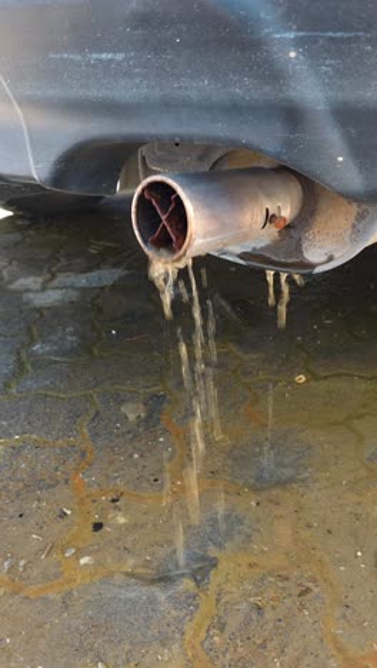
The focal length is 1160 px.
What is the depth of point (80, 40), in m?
0.831
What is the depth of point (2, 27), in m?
0.863
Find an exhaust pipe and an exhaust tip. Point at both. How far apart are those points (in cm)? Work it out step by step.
Exhaust pipe: at (213, 210), depth ≈ 80.2 cm
Exhaust tip: at (160, 220), depth ≈ 83.9 cm
Difference across the image ≈ 3.8 cm
Depth difference = 83.9 - 80.2 = 3.7 cm
Total distance = √(difference across the image² + depth difference²) = √(3.8² + 3.7²) = 5.3 cm
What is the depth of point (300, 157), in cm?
79.1
